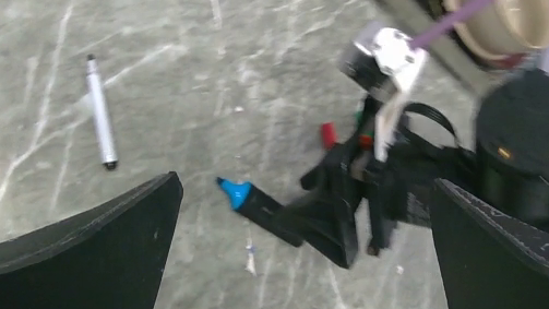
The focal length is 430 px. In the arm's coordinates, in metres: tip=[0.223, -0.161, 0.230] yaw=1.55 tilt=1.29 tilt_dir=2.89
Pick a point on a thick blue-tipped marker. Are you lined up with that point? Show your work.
Thick blue-tipped marker: at (249, 201)
Spot straight below the gripper: (133, 233)
Offset right in the image: about 0.083 m
Offset up in the image: about 0.032 m
Image right, in the arm's axes = (cos(yaw), sin(yaw)) = (cos(1.55), sin(1.55)) = (0.021, 1.000)
Image up, in the arm's axes = (-sin(yaw), cos(yaw)) = (-1.000, 0.021)
Move = offset right * image right + offset up * image up = 0.083 * (0.021, 1.000) + 0.032 * (-1.000, 0.021) = (-0.030, 0.084) m
New position = tip + move = (0.223, -0.161) + (-0.030, 0.084) = (0.193, -0.077) m
Length of the move = sqrt((-0.030)^2 + 0.084^2) = 0.089 m
Lined up (within 0.02 m)? 0.089 >= 0.02, so no
